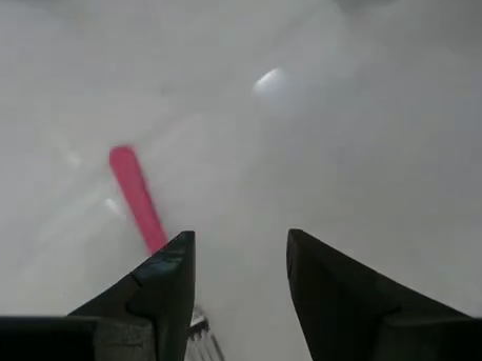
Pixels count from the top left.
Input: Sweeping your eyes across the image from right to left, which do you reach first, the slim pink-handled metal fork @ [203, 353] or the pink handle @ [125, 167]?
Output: the slim pink-handled metal fork
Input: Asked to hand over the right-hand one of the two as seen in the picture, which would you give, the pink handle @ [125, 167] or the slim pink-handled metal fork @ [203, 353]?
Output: the slim pink-handled metal fork
